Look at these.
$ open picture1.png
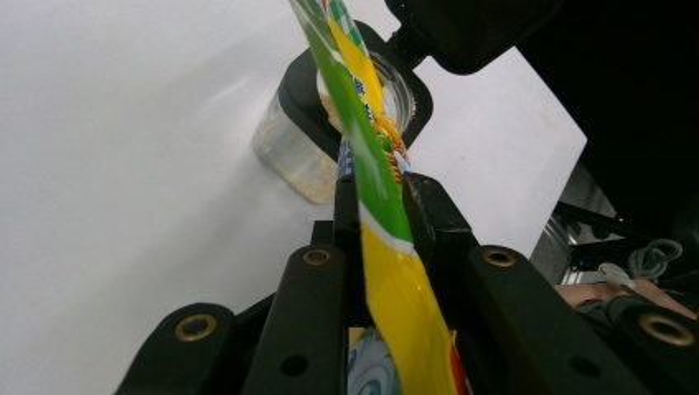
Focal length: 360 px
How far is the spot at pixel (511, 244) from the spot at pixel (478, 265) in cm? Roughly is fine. Somewhere around 28 cm.
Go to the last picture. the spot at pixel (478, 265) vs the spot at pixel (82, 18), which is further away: Farther: the spot at pixel (82, 18)
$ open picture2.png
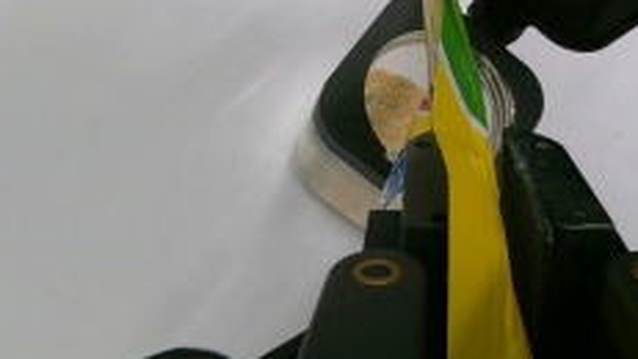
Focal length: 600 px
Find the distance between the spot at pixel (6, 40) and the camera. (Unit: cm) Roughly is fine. Looks like 28 cm.
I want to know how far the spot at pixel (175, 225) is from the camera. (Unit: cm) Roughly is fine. Approximately 27 cm.
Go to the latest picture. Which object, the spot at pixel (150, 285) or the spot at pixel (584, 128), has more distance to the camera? That's the spot at pixel (584, 128).
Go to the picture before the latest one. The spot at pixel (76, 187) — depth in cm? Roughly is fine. Estimated at 19 cm.
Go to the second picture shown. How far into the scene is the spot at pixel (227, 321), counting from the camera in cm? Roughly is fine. 27 cm, roughly.
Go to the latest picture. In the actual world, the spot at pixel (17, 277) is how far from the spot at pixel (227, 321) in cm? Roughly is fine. Around 8 cm, point to point.
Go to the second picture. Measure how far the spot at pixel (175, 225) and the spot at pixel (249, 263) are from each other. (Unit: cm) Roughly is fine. Approximately 4 cm.
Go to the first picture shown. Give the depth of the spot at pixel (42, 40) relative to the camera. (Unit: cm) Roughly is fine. Its depth is about 20 cm.
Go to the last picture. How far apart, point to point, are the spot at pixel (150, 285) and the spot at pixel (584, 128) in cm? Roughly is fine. Approximately 24 cm.
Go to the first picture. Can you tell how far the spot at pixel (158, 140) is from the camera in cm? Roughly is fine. Looks like 21 cm.
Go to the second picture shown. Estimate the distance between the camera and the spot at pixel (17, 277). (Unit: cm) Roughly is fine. Approximately 26 cm.
